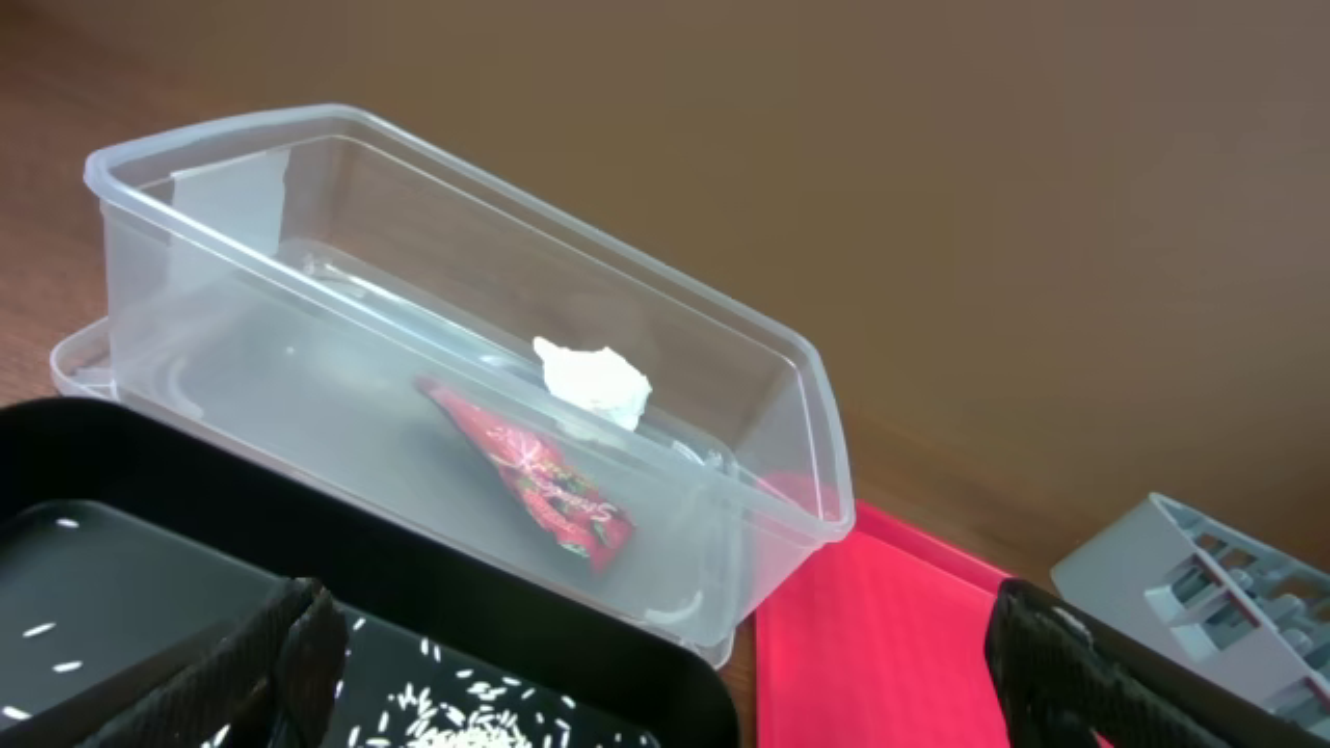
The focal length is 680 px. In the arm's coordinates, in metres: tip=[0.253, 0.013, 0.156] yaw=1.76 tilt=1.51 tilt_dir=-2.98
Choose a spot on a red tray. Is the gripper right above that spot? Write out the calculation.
Red tray: pixel (875, 620)
Where the gripper would land: below the picture
Offset right in the picture ≈ 0.219 m
Offset up in the picture ≈ 0.204 m
Picture right, in the arm's axes = (cos(yaw), sin(yaw)) = (cos(1.76), sin(1.76)) = (-0.188, 0.982)
Picture up, in the arm's axes = (-sin(yaw), cos(yaw)) = (-0.982, -0.188)
Move = offset right × picture right + offset up × picture up = 0.219 × (-0.188, 0.982) + 0.204 × (-0.982, -0.188) = (-0.241, 0.177) m
Goal = tip + move = (0.253, 0.013) + (-0.241, 0.177) = (0.012, 0.190) m
Distance to move = √((-0.241)² + 0.177²) = 0.299 m
Lined up (within 0.02 m)? 0.299 ≥ 0.02, so no
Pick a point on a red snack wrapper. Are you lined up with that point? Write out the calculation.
Red snack wrapper: pixel (589, 526)
Where the gripper would land: below the picture
Offset right in the picture ≈ 0.024 m
Offset up in the picture ≈ 0.146 m
Picture right, in the arm's axes = (cos(yaw), sin(yaw)) = (cos(1.76), sin(1.76)) = (-0.188, 0.982)
Picture up, in the arm's axes = (-sin(yaw), cos(yaw)) = (-0.982, -0.188)
Move = offset right × picture right + offset up × picture up = 0.024 × (-0.188, 0.982) + 0.146 × (-0.982, -0.188) = (-0.148, -0.004) m
Goal = tip + move = (0.253, 0.013) + (-0.148, -0.004) = (0.105, 0.009) m
Distance to move = √((-0.148)² + (-0.004)²) = 0.148 m
Lined up (within 0.02 m)? 0.148 ≥ 0.02, so no
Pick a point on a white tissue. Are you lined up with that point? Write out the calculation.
White tissue: pixel (593, 381)
Where the gripper would land: below the picture
Offset right in the picture ≈ 0.015 m
Offset up in the picture ≈ 0.259 m
Picture right, in the arm's axes = (cos(yaw), sin(yaw)) = (cos(1.76), sin(1.76)) = (-0.188, 0.982)
Picture up, in the arm's axes = (-sin(yaw), cos(yaw)) = (-0.982, -0.188)
Move = offset right × picture right + offset up × picture up = 0.015 × (-0.188, 0.982) + 0.259 × (-0.982, -0.188) = (-0.257, -0.034) m
Goal = tip + move = (0.253, 0.013) + (-0.257, -0.034) = (-0.004, -0.021) m
Distance to move = √((-0.257)² + (-0.034)²) = 0.259 m
Lined up (within 0.02 m)? 0.259 ≥ 0.02, so no
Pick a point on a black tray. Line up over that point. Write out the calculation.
Black tray: pixel (200, 526)
Where the gripper would land: below the picture
Offset right in the picture ≈ -0.111 m
Offset up in the picture ≈ 0.118 m
Picture right, in the arm's axes = (cos(yaw), sin(yaw)) = (cos(1.76), sin(1.76)) = (-0.188, 0.982)
Picture up, in the arm's axes = (-sin(yaw), cos(yaw)) = (-0.982, -0.188)
Move = offset right × picture right + offset up × picture up = -0.111 × (-0.188, 0.982) + 0.118 × (-0.982, -0.188) = (-0.095, -0.131) m
Goal = tip + move = (0.253, 0.013) + (-0.095, -0.131) = (0.158, -0.118) m
Distance to move = √((-0.095)² + (-0.131)²) = 0.162 m
Already lined up (within 0.02 m)? 0.162 ≥ 0.02, so no
